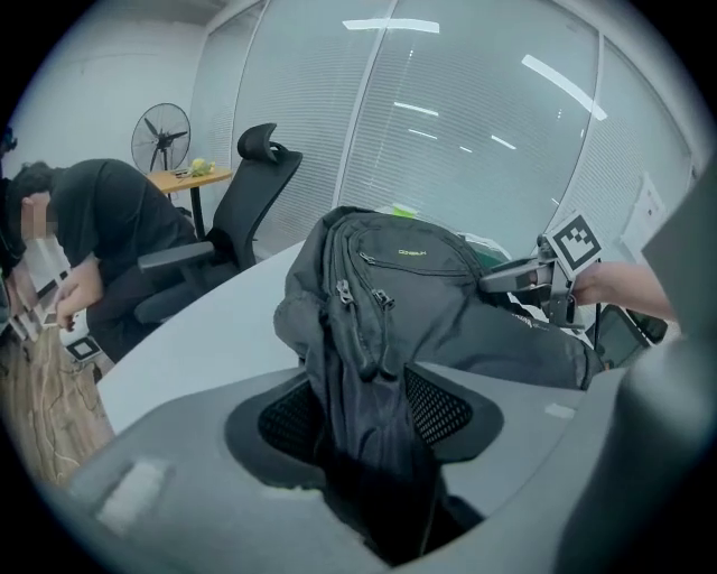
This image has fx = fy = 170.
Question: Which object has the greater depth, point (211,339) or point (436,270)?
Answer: point (436,270)

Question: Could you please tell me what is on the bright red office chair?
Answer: The office chair in the photo is actually black, not bright red.

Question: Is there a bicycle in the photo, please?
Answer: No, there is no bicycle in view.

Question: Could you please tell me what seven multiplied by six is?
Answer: Forty-two.

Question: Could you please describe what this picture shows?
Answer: A fisheye view of an office shows a dark bag on a pale table, with a hand-held gripper reaching in from the right, and a person bending forward beside an office chair on the left.

